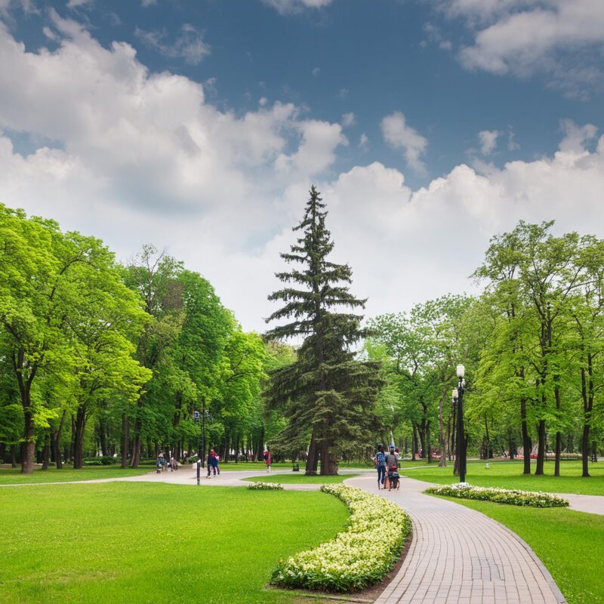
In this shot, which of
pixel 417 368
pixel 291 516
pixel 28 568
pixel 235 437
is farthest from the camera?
pixel 235 437

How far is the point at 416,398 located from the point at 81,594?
49.0 m

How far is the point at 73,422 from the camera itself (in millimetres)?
47781

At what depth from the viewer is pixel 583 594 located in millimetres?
6918

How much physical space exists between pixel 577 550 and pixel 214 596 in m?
6.69

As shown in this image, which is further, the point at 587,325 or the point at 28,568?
the point at 587,325

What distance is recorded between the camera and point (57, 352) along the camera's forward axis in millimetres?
33156

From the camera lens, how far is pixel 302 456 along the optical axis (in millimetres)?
44781

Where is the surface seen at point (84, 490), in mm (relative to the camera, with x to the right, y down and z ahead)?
(-9682, 8402, 23484)

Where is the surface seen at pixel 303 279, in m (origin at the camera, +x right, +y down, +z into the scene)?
(0.13, -1.53, 36.16)

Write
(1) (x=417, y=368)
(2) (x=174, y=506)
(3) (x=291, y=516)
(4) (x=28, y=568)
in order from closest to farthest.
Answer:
(4) (x=28, y=568)
(3) (x=291, y=516)
(2) (x=174, y=506)
(1) (x=417, y=368)

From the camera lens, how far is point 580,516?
1370 cm

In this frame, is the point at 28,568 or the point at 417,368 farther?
the point at 417,368

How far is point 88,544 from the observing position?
10562mm

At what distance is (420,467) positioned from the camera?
47.1 meters

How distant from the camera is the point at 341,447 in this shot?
31.8 m

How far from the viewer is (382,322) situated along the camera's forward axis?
2292 inches

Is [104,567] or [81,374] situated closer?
[104,567]

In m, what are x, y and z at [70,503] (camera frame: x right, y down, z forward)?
(-7.90, 6.90, 17.98)

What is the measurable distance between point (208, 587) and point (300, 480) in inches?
931

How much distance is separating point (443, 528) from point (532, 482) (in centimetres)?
1696

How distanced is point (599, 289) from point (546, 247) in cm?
442

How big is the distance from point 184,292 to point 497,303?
2566 cm
